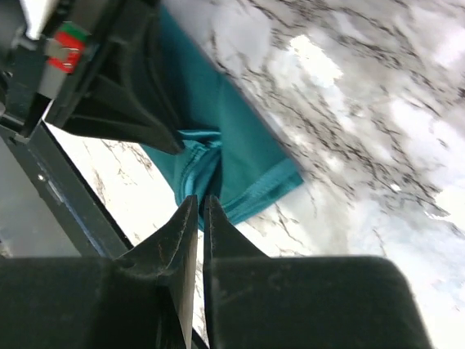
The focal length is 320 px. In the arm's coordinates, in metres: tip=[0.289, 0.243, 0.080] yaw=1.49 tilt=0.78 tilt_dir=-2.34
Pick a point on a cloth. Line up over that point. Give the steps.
Cloth: pixel (231, 161)
Going straight down, the gripper lands at: (256, 167)
Error right in the picture ~ -0.017 m
Error up in the picture ~ 0.000 m
Picture right, in the arm's axes = (cos(yaw), sin(yaw)) = (cos(1.49), sin(1.49)) = (0.081, 0.997)
Picture up, in the arm's axes = (-sin(yaw), cos(yaw)) = (-0.997, 0.081)
Move = error right * picture right + error up * picture up = -0.017 * (0.081, 0.997) + 0.000 * (-0.997, 0.081) = (-0.001, -0.017) m
Target = tip + move = (0.289, 0.243) + (-0.001, -0.017) = (0.288, 0.226) m
Length of the move = sqrt((-0.001)**2 + (-0.017)**2) = 0.017 m
Lined up to begin with (within 0.02 m)? 0.017 < 0.02, so yes
